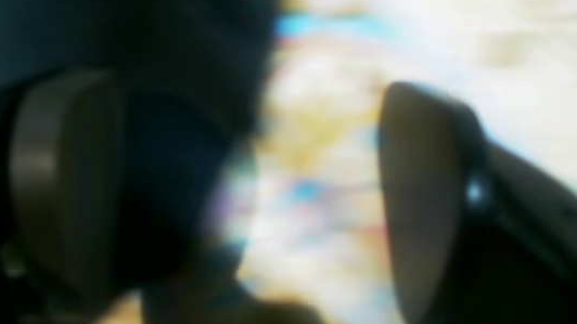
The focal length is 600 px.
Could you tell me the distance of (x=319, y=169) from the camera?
0.417ft

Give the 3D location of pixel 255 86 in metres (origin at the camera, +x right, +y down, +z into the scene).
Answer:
(-0.007, -0.016, 0.125)

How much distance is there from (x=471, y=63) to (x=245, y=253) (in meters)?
0.06

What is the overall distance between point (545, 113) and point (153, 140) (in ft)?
0.25

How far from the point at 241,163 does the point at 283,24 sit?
0.102 ft

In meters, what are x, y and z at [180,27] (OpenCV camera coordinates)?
(-0.023, -0.028, 0.120)

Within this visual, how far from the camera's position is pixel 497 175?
84mm

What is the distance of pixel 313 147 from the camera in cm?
12.8

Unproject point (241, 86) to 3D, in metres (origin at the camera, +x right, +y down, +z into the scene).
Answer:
(-0.010, -0.016, 0.124)

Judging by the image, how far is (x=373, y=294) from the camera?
124 mm

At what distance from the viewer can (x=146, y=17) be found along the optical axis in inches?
4.83

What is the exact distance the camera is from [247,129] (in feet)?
0.41

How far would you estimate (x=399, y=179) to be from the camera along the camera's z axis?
0.10m

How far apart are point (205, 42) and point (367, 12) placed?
0.113 ft

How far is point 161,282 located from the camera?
5.28 inches

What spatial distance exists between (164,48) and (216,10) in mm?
14

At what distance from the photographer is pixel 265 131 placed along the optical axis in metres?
0.13
